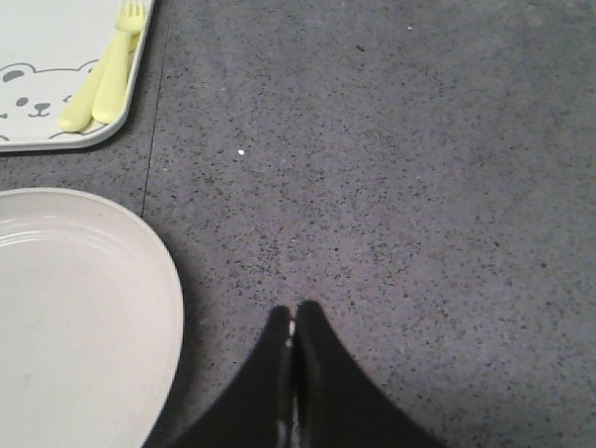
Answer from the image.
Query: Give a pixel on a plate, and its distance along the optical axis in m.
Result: x=58, y=317, 0.271 m
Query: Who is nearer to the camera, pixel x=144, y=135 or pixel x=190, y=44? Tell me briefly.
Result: Pixel x=144, y=135.
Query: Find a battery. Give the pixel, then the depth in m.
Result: I don't see a battery.
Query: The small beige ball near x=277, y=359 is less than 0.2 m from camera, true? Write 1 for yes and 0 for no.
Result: I can't find the small beige ball in this picture.
